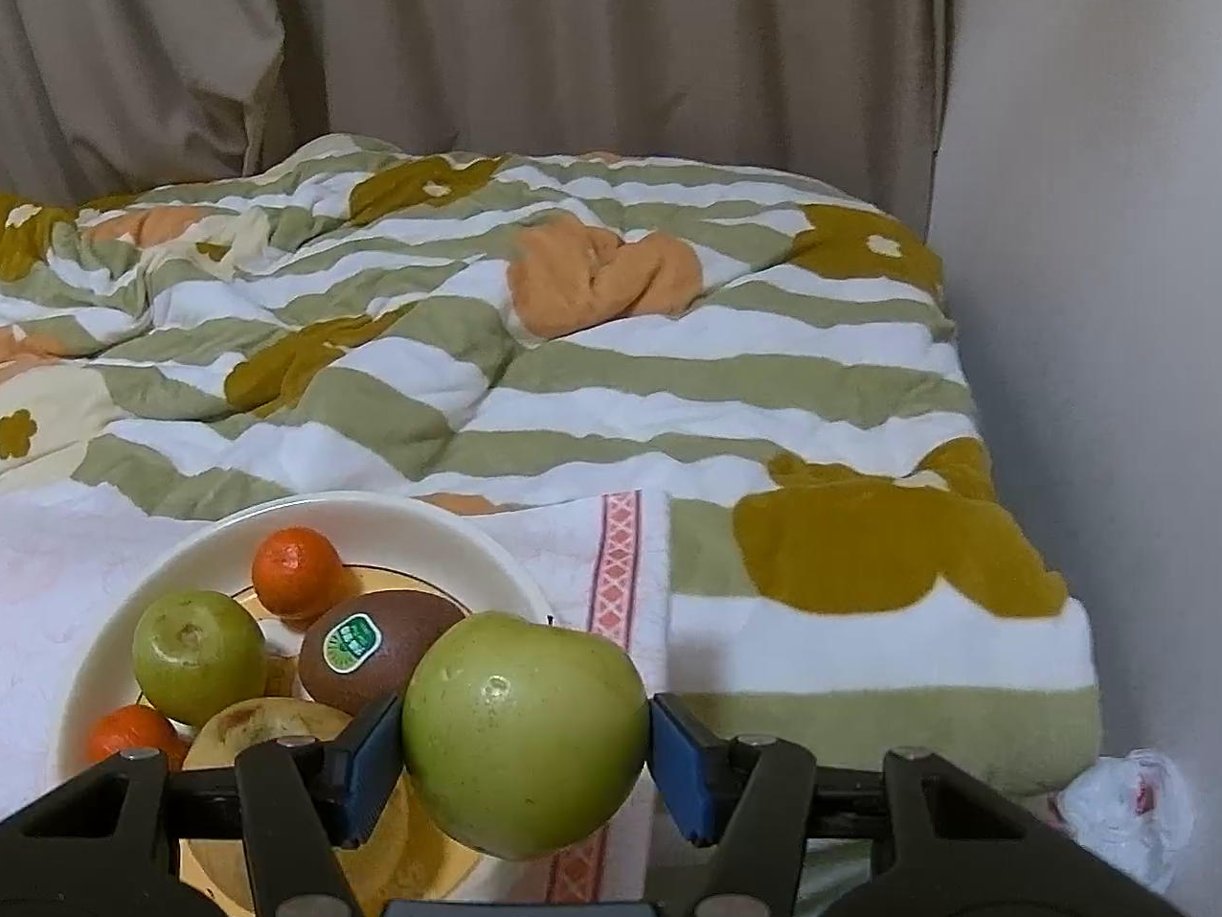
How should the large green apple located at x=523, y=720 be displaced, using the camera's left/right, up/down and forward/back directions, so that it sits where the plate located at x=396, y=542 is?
50 mm left; 29 mm up; 168 mm forward.

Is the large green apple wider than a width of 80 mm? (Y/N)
N.

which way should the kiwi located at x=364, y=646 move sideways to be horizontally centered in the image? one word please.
Right.

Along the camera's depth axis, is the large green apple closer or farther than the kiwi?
Closer.

